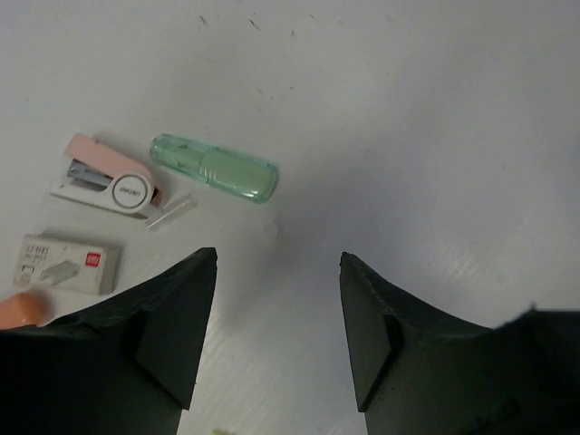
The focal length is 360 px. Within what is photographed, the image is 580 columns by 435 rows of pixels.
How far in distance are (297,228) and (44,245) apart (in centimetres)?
15.7

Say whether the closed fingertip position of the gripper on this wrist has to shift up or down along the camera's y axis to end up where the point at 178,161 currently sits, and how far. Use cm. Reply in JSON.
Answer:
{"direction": "up", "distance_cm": 5.5}

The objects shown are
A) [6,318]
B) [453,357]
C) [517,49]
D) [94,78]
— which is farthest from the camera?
[517,49]

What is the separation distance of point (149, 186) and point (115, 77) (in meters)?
0.093

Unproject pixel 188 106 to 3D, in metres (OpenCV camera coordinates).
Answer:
(-0.071, -0.079, 0.246)

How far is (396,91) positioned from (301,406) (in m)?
0.226

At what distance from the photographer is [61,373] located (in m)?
0.054

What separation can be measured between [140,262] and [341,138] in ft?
0.524

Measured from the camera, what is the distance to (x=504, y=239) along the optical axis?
0.816ft

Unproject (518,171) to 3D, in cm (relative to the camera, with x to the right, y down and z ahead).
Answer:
(16.6, -3.6, 25.5)

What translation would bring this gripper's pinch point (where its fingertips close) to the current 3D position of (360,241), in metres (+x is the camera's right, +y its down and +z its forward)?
(0.054, -0.003, 0.093)

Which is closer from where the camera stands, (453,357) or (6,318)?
(453,357)

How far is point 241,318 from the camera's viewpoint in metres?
0.231

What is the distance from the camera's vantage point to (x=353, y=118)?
252mm

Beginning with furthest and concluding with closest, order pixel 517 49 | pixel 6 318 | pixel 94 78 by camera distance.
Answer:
1. pixel 517 49
2. pixel 94 78
3. pixel 6 318

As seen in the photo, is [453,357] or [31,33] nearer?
[453,357]

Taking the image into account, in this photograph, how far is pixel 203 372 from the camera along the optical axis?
0.741 feet

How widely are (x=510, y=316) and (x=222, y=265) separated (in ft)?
0.656

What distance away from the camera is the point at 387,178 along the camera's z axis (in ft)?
0.816

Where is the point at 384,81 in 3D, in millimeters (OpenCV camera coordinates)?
(69, -101, 257)

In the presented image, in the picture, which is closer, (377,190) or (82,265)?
(82,265)

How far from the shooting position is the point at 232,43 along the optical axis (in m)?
0.254

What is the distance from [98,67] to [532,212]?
32.4cm

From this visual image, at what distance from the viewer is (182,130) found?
244 millimetres

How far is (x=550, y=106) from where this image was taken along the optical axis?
26.3cm

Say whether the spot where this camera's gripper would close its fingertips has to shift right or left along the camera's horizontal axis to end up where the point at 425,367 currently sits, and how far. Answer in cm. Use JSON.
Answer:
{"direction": "right", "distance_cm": 2.7}

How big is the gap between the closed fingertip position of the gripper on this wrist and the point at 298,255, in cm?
9.0
